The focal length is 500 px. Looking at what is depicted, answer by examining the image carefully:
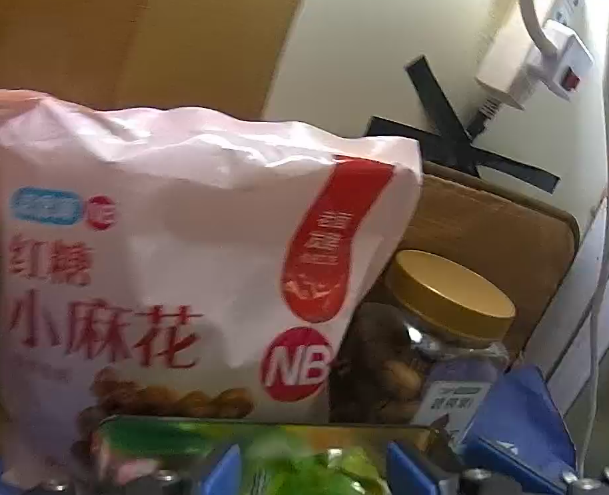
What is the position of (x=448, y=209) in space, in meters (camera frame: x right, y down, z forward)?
(0.104, -0.030, 0.355)

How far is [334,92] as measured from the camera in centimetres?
30.0

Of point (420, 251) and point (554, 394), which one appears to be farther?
point (554, 394)

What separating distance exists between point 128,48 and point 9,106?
0.068m

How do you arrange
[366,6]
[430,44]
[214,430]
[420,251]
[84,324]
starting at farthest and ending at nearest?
[420,251], [430,44], [366,6], [214,430], [84,324]

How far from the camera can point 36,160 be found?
19.2 centimetres

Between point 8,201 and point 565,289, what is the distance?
52.9cm

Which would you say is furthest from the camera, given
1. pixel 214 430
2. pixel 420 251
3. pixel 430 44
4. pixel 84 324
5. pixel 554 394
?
pixel 554 394

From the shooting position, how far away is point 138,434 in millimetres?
221

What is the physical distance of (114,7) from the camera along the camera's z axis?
21.6 centimetres

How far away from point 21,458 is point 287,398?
168 millimetres

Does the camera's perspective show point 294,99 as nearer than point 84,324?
No

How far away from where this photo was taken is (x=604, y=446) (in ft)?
1.467

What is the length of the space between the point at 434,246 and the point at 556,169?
17.2 cm

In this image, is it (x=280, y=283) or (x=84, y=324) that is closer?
(x=84, y=324)

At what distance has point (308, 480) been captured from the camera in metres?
0.216

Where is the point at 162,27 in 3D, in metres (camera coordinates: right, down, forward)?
(-0.072, -0.116, 0.233)

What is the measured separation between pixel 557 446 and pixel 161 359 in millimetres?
402

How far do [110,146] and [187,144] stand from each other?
35mm

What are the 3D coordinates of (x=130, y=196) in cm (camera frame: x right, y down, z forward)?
(-7.3, -2.4, 20.3)

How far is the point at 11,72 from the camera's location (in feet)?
0.672

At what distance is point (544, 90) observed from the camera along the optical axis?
1.221 ft

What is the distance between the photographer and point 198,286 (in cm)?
22.6
